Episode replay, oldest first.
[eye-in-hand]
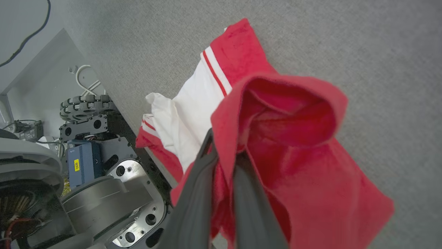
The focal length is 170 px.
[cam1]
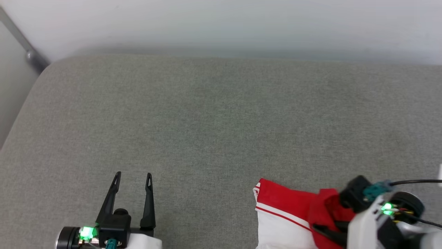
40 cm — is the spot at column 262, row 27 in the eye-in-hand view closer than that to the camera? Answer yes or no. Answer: yes
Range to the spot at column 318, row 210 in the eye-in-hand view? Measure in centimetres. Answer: 16.4 cm
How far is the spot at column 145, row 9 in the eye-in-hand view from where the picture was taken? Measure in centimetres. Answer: 21.6 cm
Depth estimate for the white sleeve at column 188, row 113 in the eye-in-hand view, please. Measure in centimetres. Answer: 19.8 cm
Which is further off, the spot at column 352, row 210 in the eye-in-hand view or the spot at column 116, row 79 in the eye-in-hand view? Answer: the spot at column 116, row 79 in the eye-in-hand view
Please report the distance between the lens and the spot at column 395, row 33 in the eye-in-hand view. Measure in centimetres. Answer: 15.8 cm
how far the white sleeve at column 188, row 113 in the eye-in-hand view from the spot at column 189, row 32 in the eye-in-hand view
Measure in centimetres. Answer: 9.5 cm
